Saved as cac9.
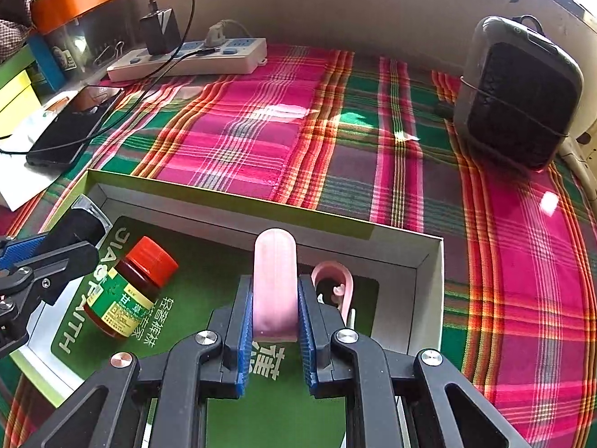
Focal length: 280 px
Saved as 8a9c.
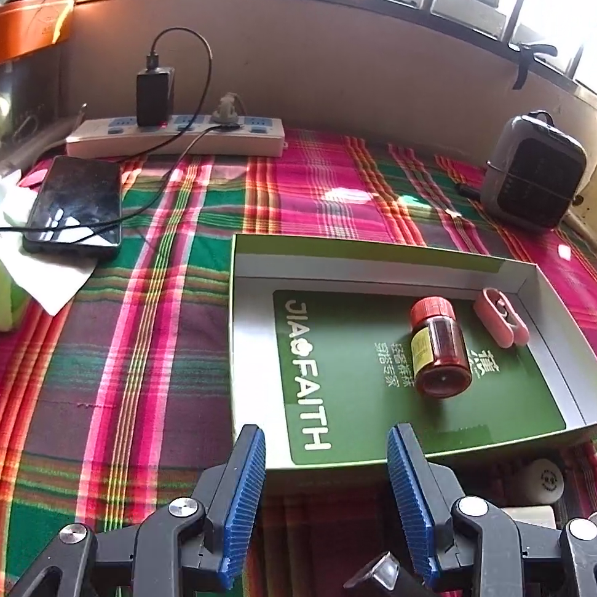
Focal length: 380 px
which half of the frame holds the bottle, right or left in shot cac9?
Left
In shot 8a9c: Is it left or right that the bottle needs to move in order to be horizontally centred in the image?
Left
